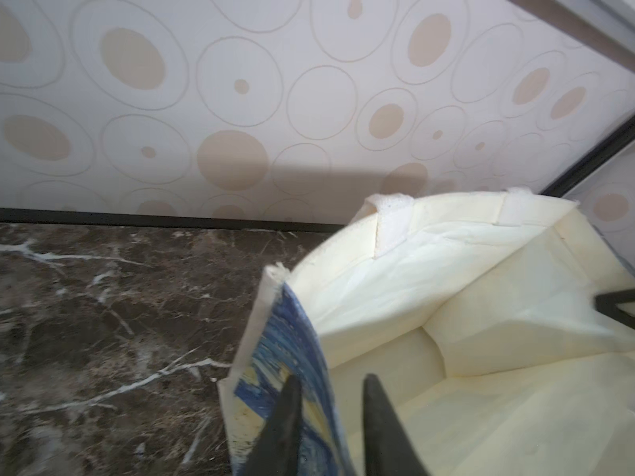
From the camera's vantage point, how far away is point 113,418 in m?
0.285

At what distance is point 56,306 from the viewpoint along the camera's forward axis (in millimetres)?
328

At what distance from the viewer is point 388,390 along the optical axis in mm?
317

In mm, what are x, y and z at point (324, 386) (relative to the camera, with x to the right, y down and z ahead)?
(3, 47, 91)

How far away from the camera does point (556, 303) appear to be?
0.249m

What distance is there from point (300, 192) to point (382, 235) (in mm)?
349

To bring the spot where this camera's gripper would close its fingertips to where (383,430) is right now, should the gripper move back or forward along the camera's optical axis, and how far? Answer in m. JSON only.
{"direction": "back", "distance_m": 0.027}

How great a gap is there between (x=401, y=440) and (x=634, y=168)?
2.709ft

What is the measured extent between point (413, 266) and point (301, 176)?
0.301 metres

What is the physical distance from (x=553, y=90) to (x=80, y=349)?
2.523ft

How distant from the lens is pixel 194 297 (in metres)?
0.380

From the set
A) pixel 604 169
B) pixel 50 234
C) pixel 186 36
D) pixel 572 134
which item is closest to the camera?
pixel 186 36

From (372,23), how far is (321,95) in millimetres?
98

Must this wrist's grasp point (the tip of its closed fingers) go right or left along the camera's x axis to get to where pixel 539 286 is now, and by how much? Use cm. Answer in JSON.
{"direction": "right", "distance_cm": 22.0}

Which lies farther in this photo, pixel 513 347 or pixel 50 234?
pixel 50 234

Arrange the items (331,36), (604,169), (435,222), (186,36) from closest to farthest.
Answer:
1. (435,222)
2. (186,36)
3. (331,36)
4. (604,169)

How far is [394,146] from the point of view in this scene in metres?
0.466

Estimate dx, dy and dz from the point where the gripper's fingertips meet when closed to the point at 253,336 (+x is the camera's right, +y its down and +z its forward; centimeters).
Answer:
(-3.8, -0.2, 4.6)

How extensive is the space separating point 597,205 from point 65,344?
988mm

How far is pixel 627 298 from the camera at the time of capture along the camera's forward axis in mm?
220

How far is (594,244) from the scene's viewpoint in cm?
23.9

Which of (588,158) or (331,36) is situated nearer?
(331,36)

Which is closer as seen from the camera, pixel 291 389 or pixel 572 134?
pixel 291 389

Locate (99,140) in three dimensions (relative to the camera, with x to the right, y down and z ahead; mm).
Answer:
(-277, -117, 354)

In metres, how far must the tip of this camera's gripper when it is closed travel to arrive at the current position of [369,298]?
0.133

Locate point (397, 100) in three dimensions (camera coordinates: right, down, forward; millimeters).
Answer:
(123, -196, 400)

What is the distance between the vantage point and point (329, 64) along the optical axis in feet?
1.118
